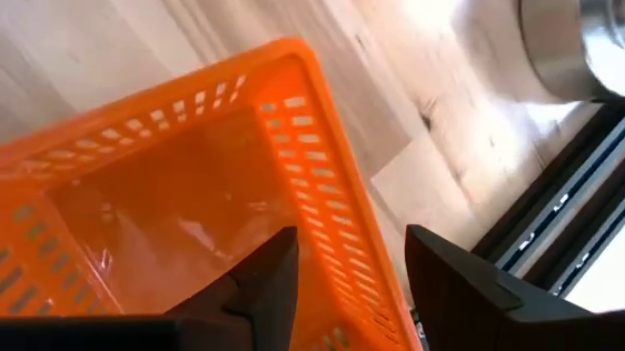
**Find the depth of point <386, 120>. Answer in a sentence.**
Relative to the camera, point <386, 120> sits at a depth of 18.5 centimeters.

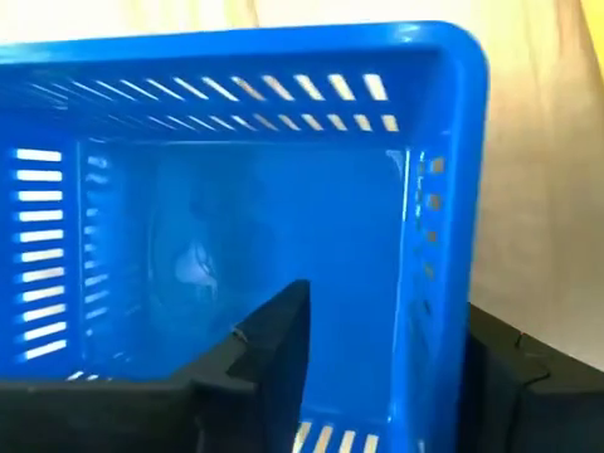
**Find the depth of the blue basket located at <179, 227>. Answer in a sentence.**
Relative to the camera, the blue basket located at <179, 227> sits at a depth of 15.5 centimeters.

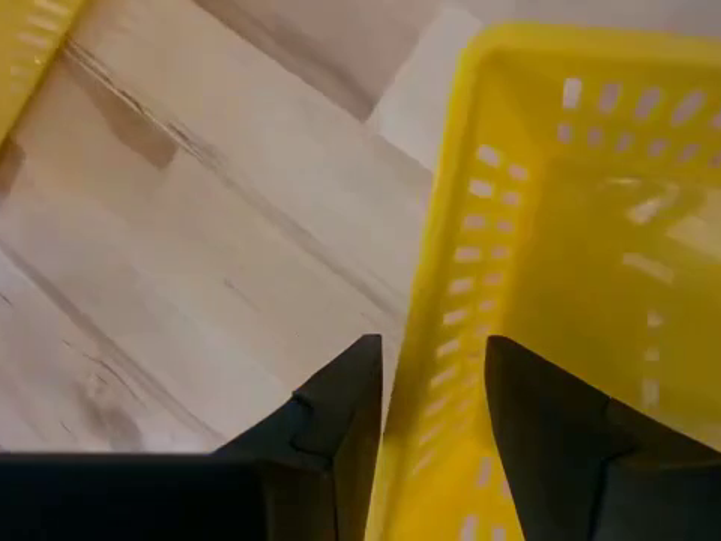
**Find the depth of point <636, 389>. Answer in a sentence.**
Relative to the camera, point <636, 389> sits at a depth of 12.4 centimeters.

